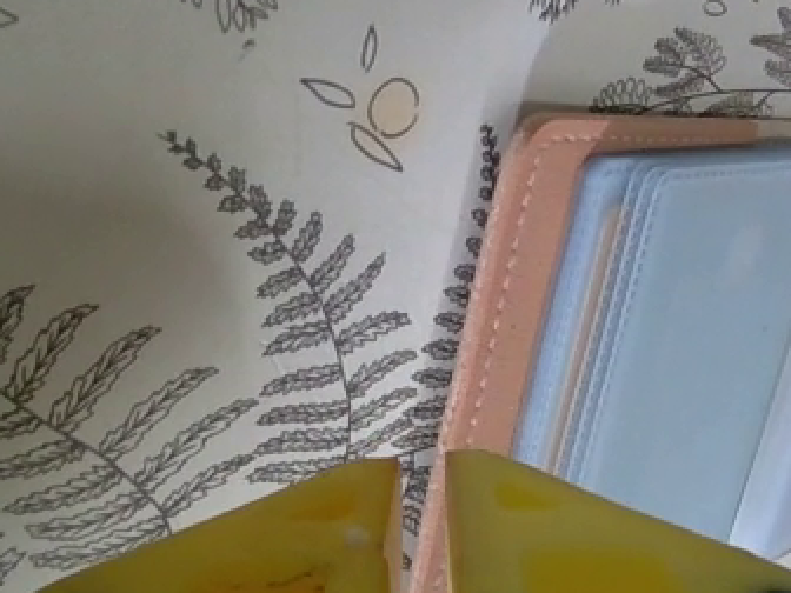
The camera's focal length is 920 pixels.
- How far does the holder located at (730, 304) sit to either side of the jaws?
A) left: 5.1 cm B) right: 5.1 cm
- B
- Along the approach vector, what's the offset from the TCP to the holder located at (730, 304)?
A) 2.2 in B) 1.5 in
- A
